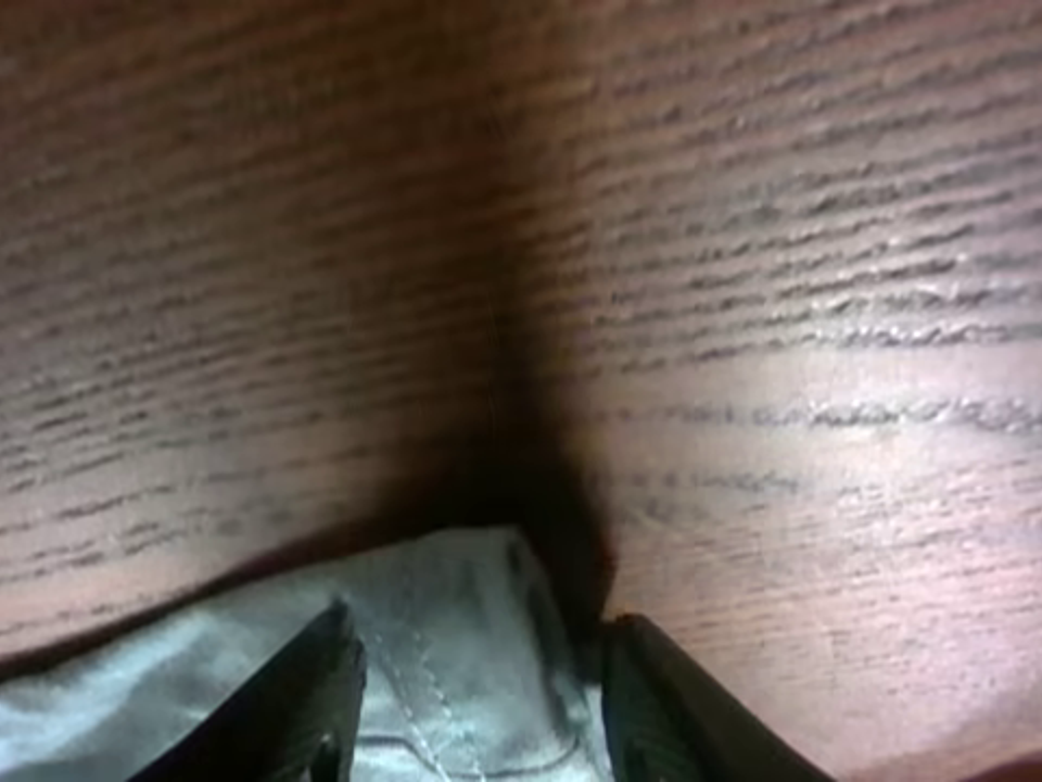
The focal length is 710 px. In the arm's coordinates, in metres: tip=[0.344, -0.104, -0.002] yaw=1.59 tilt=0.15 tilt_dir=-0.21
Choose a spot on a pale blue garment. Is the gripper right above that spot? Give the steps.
Pale blue garment: pixel (478, 713)
Spot straight below the gripper: (478, 647)
Error right in the picture ≈ 0.000 m
Error up in the picture ≈ -0.009 m
Picture right, in the arm's axes = (cos(yaw), sin(yaw)) = (cos(1.59), sin(1.59)) = (-0.019, 1.000)
Picture up, in the arm's axes = (-sin(yaw), cos(yaw)) = (-1.000, -0.019)
Move = error right * picture right + error up * picture up = 0.000 * (-0.019, 1.000) + (-0.009) * (-1.000, -0.019) = (0.009, 0.000) m
Target = tip + move = (0.344, -0.104) + (0.009, 0.000) = (0.353, -0.104) m
Length of the move = sqrt(0.009^2 + 0.000^2) = 0.009 m
Lined up (within 0.02 m)? 0.009 < 0.02, so yes
